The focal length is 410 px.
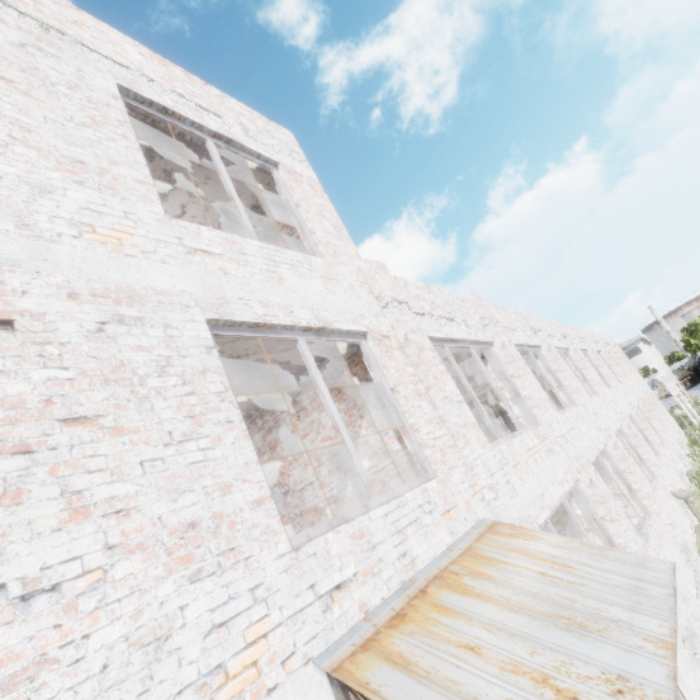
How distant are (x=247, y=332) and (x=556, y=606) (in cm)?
374

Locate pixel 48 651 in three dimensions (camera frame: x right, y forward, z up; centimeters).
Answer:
(-145, 189, -145)

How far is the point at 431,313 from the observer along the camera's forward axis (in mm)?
8024

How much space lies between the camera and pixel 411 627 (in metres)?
3.01

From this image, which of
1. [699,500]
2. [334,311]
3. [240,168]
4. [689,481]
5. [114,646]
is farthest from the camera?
[689,481]

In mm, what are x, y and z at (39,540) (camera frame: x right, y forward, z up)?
(-1638, 2104, -1011)

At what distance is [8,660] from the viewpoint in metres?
1.79

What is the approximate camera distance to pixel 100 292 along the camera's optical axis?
10.6 feet

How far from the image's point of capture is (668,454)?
18.3 m

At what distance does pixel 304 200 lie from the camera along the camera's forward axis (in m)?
6.91

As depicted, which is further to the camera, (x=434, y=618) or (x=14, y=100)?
(x=14, y=100)

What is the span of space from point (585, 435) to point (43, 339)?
11.9 metres

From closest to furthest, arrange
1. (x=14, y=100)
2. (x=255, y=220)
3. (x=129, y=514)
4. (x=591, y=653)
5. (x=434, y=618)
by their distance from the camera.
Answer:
(x=129, y=514) < (x=591, y=653) < (x=434, y=618) < (x=14, y=100) < (x=255, y=220)

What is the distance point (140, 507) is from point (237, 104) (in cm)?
710

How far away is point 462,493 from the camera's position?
5.11m

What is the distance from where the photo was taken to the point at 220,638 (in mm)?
2392

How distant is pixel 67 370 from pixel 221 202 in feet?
18.8

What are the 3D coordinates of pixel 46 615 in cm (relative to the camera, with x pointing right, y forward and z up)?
(-150, 195, -132)

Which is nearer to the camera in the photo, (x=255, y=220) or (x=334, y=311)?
(x=334, y=311)

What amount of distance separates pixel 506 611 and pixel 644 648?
910mm

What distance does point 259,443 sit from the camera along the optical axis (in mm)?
7984

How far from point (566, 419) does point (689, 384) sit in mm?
74519

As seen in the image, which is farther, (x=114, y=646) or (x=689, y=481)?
(x=689, y=481)
